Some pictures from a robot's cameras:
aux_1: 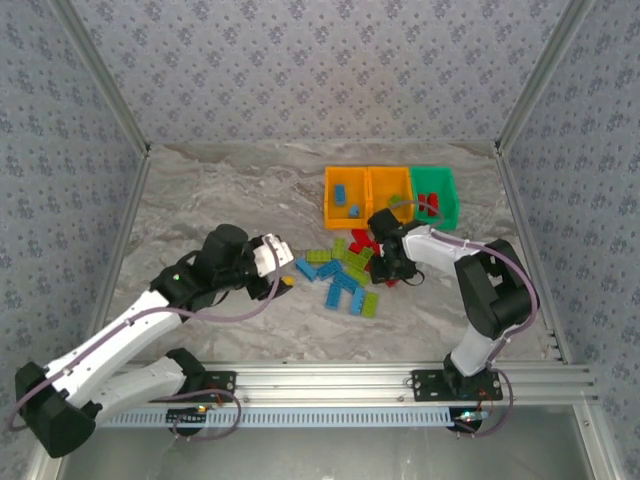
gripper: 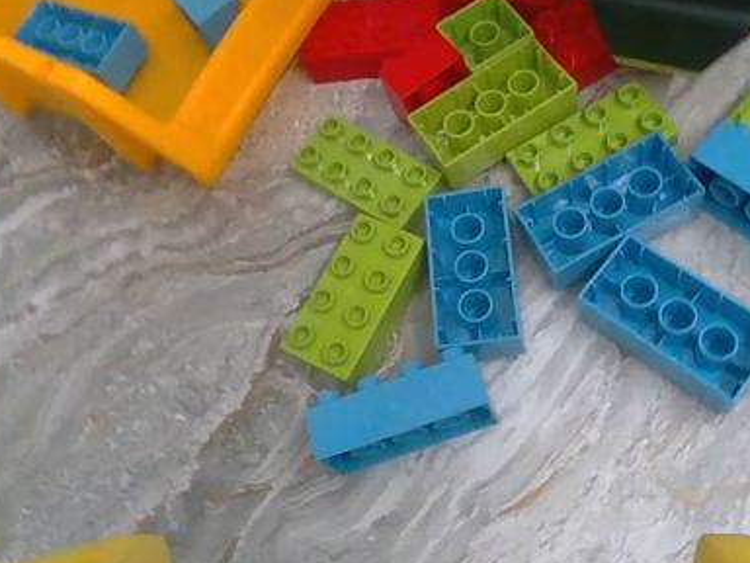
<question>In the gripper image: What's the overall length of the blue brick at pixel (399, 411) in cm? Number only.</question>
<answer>6.4</answer>
